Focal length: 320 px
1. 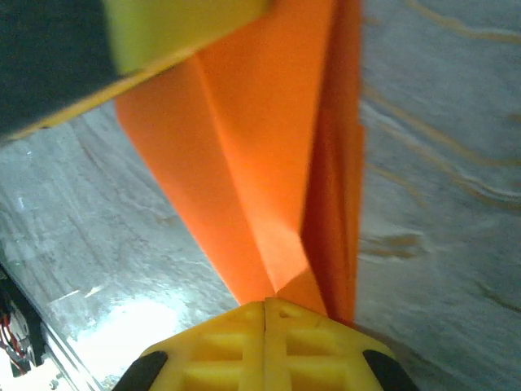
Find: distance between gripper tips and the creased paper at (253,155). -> 0.047 meters
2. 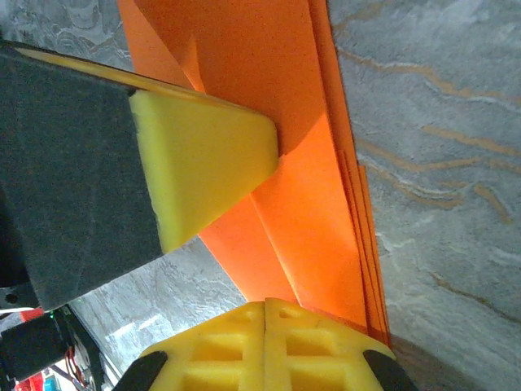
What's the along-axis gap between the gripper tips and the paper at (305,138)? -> 0.010 meters
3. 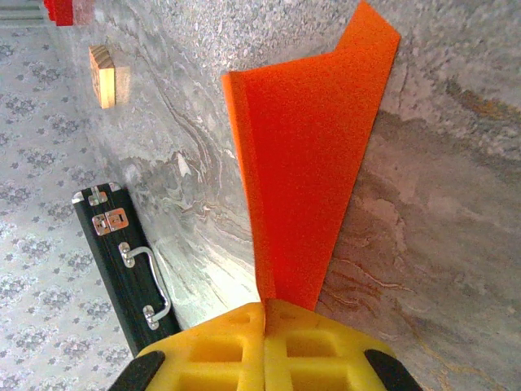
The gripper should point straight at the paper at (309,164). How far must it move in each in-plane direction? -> 0.014 meters to the right, 0.039 meters up
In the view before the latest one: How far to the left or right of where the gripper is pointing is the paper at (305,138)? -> 0.010 meters to the right
